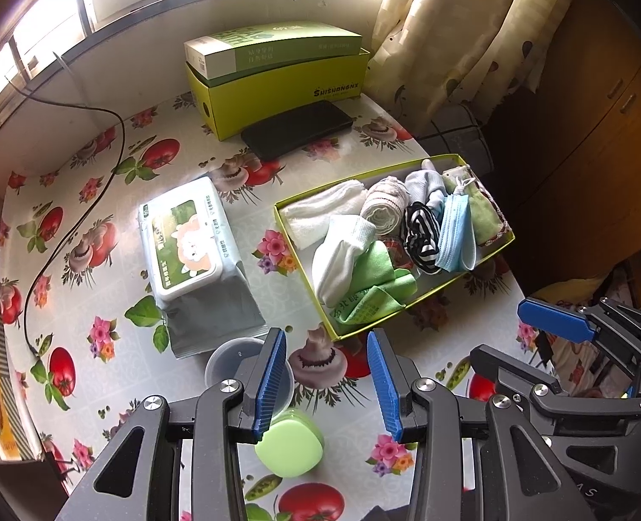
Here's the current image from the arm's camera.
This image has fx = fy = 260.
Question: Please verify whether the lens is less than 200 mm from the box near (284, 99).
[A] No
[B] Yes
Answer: A

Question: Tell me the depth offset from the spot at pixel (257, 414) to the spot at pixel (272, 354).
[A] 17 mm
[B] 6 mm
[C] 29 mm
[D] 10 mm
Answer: C

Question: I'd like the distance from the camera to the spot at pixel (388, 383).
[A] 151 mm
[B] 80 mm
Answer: B

